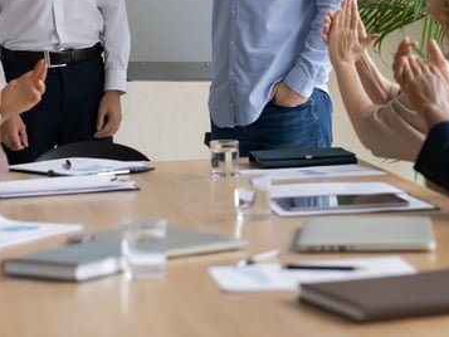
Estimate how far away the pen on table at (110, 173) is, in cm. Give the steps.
Edge pixels: (90, 174), (130, 171)
True span ≈ 11.0 cm
Span in pixels = √((130 − 90)² + (174 − 171)²) = 40 px
Focal length ≈ 1160 px
Depth = focal length × true span ÷ span in pixels = 1160 × 11.0 ÷ 40 = 319.0 cm
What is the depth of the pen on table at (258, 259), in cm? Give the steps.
Edge pixels: (236, 264), (280, 252)
True span ≈ 7.9 cm
Span in pixels = √((280 − 236)² + (264 − 252)²) = 46 px
Depth = focal length × true span ÷ span in pixels = 1160 × 7.9 ÷ 46 = 199.2 cm
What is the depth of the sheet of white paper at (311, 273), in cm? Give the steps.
Edge pixels: (213, 280), (414, 269)
True span ≈ 32.5 cm
Span in pixels = √((414 − 213)² + (280 − 269)²) = 201 px
Depth = focal length × true span ÷ span in pixels = 1160 × 32.5 ÷ 201 = 187.6 cm
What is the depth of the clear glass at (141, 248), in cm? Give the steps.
Edge pixels: (144, 219), (144, 277)
True span ≈ 9.6 cm
Span in pixels = 277 − 219 = 58 px
Depth = focal length × true span ÷ span in pixels = 1160 × 9.6 ÷ 58 = 192.0 cm
